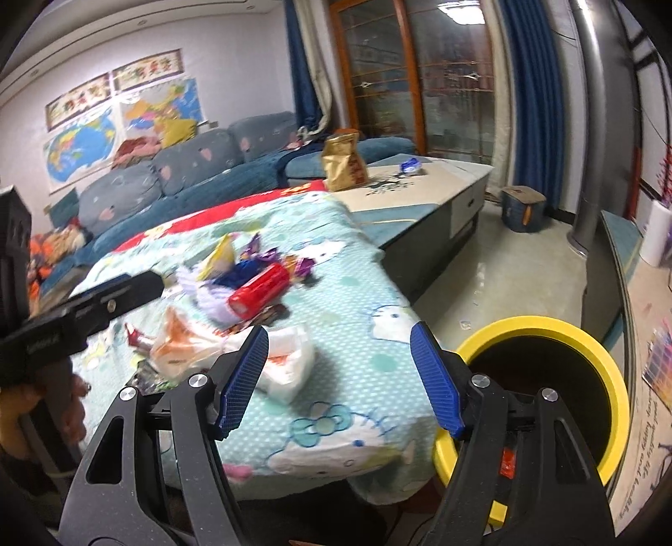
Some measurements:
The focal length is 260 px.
**Tell me how far into the scene the spot at x=237, y=61 sits, measured from the camera. (Unit: centimeters)**
Approximately 236.3 centimetres.

**Would you say the blanket at pixel x=357, y=303 lies more than 59 centimetres from where the camera is? Reply YES or NO.**
NO.

**Looking at this photo, what's the depth of the spot at x=204, y=104, in centimeters?**
Approximately 234.8 centimetres.

**Give the depth of the spot at x=469, y=383 relative to the camera. (Unit: centimeters)**
Approximately 7.1 centimetres.

**Please report the distance between the lens and the spot at x=167, y=264. (Unit: centimeters)**
Approximately 43.2 centimetres.

**Can you tell me which is farther away, the spot at x=187, y=116 or the spot at x=429, y=472?**
The spot at x=187, y=116.

